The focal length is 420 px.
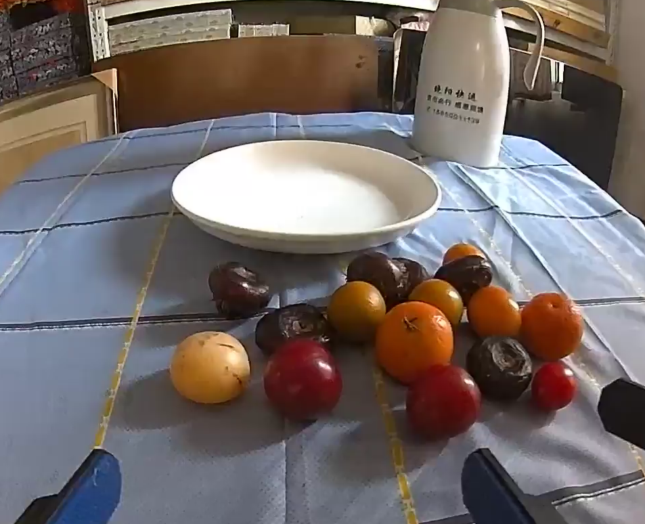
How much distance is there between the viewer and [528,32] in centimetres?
125.3

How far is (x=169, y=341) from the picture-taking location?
0.837 ft

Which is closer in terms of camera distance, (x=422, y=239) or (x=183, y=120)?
(x=422, y=239)

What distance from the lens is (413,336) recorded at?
21.7 centimetres

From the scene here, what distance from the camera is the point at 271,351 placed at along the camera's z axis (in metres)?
0.24

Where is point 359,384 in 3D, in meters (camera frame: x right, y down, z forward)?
(0.022, 0.069, 0.230)

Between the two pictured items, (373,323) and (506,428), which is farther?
(373,323)

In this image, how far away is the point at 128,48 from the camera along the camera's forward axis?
3.690ft

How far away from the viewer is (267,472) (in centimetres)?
17.9

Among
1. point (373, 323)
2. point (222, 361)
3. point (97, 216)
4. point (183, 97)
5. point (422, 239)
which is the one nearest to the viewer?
point (222, 361)

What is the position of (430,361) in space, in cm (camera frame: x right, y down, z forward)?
(5.9, 5.1, 21.4)

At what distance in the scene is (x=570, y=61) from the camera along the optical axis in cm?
130.4

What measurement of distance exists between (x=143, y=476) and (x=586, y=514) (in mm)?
230

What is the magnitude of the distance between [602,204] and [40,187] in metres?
0.80

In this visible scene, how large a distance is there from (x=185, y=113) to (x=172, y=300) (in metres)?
1.11

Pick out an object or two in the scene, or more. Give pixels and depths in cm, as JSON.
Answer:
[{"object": "empty white plate", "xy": [306, 194], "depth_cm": 43.8}, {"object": "blue checked tablecloth", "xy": [229, 502], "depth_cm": 16.3}, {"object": "white thermos jug", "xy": [462, 72], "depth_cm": 52.4}, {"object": "pale yellow fruit", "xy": [210, 367], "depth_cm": 20.2}]

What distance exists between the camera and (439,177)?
20.88 inches

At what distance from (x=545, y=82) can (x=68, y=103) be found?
197.9 cm
